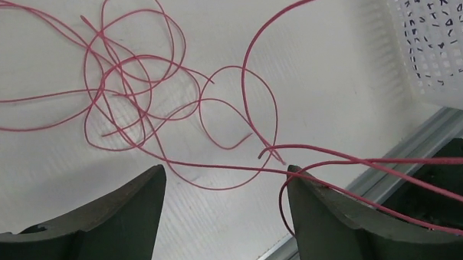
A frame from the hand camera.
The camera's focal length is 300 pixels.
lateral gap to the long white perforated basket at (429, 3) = right: 225 mm
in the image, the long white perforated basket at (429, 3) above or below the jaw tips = above
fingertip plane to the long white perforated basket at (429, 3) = 222 mm
